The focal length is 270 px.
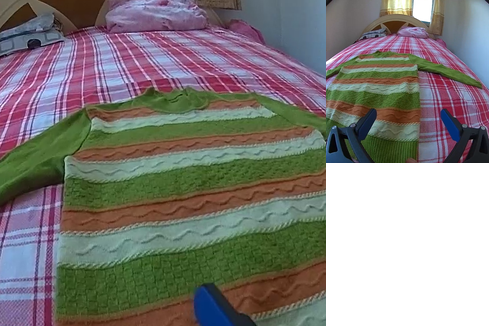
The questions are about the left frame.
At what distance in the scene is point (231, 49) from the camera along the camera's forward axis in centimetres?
86.8

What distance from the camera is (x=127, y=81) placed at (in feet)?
1.92

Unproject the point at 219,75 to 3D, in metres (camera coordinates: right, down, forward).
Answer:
(0.139, -0.199, 0.589)

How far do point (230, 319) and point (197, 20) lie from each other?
1.39m

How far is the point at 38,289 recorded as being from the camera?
186 millimetres

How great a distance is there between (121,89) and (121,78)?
0.319ft

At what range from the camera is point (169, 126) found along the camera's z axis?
39.5 cm

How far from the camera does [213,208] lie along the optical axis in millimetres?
255

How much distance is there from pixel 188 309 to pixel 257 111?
36.5 cm

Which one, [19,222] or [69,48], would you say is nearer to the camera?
[19,222]

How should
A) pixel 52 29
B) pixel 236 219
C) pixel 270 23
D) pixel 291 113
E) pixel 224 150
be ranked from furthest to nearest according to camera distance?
pixel 270 23, pixel 52 29, pixel 291 113, pixel 224 150, pixel 236 219

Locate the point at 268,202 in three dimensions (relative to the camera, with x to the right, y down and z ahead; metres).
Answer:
(0.108, 0.034, 0.255)

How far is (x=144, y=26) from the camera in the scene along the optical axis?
1.20 metres

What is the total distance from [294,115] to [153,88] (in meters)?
0.26

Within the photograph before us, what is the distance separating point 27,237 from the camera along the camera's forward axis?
230 mm

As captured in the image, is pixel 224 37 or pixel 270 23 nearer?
pixel 224 37

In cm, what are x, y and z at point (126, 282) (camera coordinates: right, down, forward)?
(-2.5, 9.3, 19.5)

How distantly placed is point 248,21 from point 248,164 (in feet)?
5.95

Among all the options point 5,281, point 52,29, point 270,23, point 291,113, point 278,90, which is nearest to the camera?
point 5,281

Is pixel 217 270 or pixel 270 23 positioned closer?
pixel 217 270

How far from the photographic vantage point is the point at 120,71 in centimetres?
65.3

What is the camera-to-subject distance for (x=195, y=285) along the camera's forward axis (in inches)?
7.50

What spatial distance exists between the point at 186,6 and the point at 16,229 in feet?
4.49
